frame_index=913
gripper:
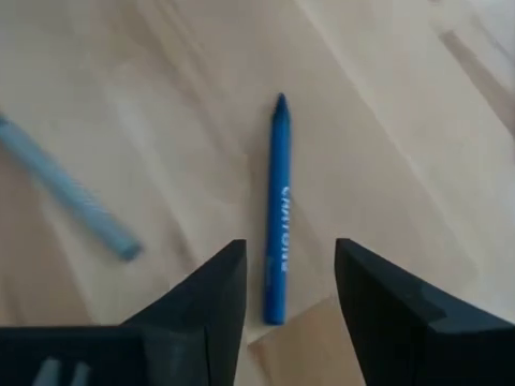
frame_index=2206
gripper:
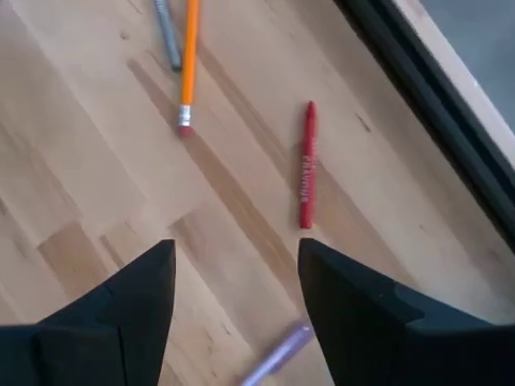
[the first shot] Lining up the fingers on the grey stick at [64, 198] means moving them 9.0 cm left and 0.5 cm up.
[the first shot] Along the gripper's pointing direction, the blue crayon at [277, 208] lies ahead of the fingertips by 2.7 cm.
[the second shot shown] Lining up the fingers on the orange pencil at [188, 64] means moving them 2.5 cm left and 5.4 cm up.
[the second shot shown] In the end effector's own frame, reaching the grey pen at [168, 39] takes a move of 4.0 cm left, 7.1 cm up and 17.1 cm forward.
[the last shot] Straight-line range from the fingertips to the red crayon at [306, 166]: 14.8 cm.
